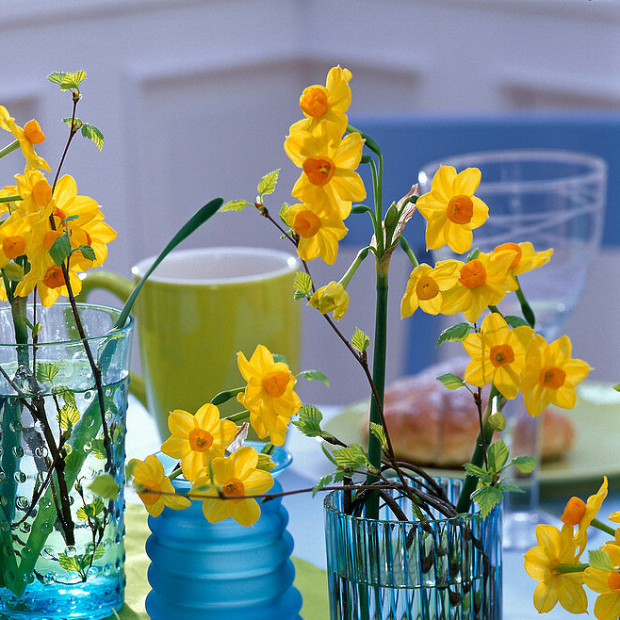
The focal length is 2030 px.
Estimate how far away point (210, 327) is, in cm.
118.6
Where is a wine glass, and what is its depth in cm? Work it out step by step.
Location: (553, 286)
Endpoints: (528, 545), (537, 149)
Span in the image = √((537 − 528)² + (545 − 149)²) = 396 px
Physical span ≈ 23.2 cm
Depth = focal length × physical span / span in the image = 2030 × 23.2 / 396 = 118.9 cm
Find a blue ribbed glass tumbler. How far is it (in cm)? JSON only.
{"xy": [410, 618], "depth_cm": 86.4}
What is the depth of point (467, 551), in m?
0.857
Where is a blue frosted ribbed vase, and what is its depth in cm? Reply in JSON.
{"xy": [222, 579], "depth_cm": 95.4}
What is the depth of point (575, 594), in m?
0.823
